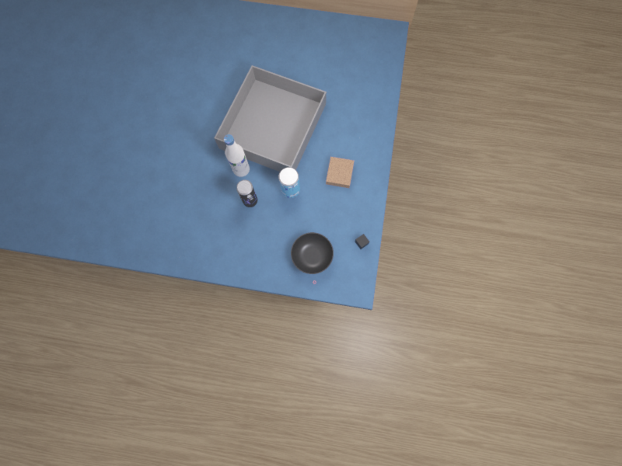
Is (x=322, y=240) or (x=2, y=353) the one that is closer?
(x=322, y=240)

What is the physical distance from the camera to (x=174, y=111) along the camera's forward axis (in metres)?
1.61

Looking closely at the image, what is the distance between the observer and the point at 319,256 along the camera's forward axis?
1.46 meters

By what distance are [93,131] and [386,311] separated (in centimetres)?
155.2

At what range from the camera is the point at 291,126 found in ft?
5.21

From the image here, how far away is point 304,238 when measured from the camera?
4.773ft

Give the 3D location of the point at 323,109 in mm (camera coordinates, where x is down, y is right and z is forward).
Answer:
(-460, 45, 1597)

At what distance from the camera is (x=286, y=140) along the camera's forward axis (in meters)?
1.57

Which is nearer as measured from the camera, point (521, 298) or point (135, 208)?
point (135, 208)

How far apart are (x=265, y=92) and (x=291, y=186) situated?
45.1 cm

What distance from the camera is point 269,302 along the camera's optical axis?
2228 mm

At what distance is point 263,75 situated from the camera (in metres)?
1.59

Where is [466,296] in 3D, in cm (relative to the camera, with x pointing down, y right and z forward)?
(32.7, 80.1, 222.4)

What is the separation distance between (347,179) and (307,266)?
33.6 centimetres

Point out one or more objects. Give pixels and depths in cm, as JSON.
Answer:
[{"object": "bin", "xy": [272, 119], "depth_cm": 159.8}, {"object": "bowl", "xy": [312, 253], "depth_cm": 146.2}, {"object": "can", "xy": [246, 193], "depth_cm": 138.5}]

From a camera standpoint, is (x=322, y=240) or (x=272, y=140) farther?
(x=272, y=140)

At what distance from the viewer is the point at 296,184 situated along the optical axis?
1424 mm

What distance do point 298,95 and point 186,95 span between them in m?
0.42
